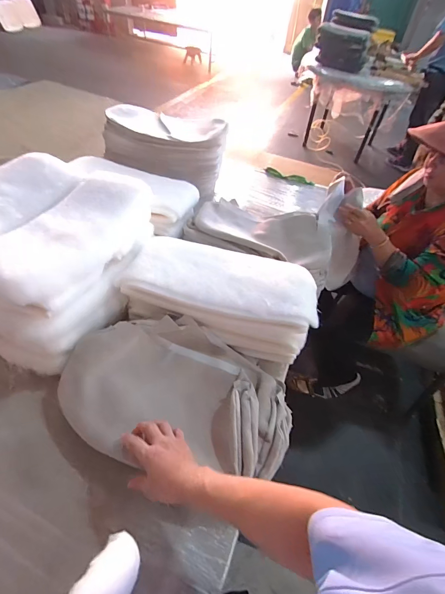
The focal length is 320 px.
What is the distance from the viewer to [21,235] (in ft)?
2.309

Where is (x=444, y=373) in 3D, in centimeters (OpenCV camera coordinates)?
(91.5, 31.3, 129.8)

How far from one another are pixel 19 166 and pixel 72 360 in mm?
571

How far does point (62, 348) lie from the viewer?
71.6cm

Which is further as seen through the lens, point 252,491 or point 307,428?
point 307,428

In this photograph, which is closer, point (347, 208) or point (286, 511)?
point (286, 511)

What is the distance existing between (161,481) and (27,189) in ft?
2.496

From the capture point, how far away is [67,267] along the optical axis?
2.123 feet

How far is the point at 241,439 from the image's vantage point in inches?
23.90

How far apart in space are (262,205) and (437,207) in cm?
62.0

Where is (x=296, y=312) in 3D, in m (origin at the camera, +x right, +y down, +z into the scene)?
(0.168, 0.035, 0.718)

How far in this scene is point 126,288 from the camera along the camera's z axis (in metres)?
0.765

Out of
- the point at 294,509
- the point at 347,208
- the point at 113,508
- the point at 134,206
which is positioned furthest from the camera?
the point at 347,208

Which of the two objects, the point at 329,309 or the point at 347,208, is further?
the point at 329,309

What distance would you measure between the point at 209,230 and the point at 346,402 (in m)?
1.095

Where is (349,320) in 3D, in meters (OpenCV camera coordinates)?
(0.595, 0.108, 1.471)

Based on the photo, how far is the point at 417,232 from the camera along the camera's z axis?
42.24 inches

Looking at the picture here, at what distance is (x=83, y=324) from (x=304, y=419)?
1196 mm

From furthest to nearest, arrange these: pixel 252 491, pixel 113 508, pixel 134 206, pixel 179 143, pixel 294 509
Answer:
1. pixel 179 143
2. pixel 134 206
3. pixel 113 508
4. pixel 252 491
5. pixel 294 509

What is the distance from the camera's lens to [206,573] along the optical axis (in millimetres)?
557

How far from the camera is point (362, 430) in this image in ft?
4.768

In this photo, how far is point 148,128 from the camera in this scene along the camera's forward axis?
47.25 inches

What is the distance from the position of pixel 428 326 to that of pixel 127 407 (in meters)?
1.148
